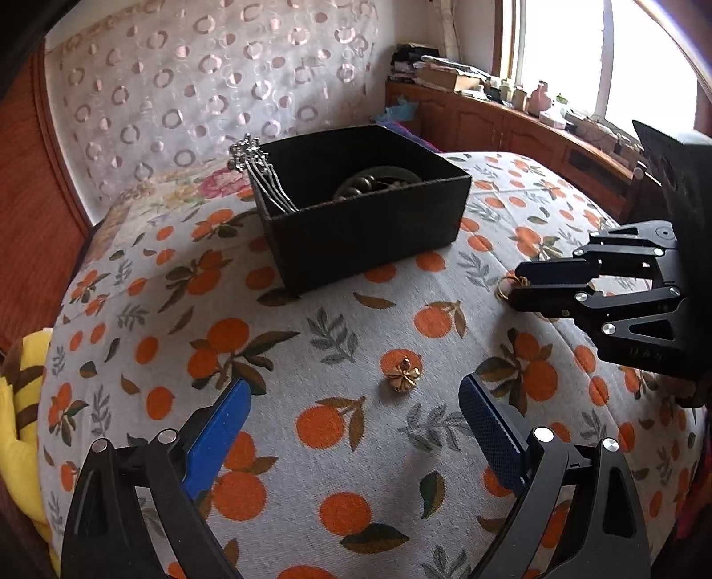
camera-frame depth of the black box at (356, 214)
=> 13.6 cm
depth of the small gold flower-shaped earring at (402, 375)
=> 12.6 cm
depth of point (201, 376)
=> 13.0 cm
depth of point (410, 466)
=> 10.3 cm
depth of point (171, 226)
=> 22.2 cm
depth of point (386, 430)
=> 11.4 cm
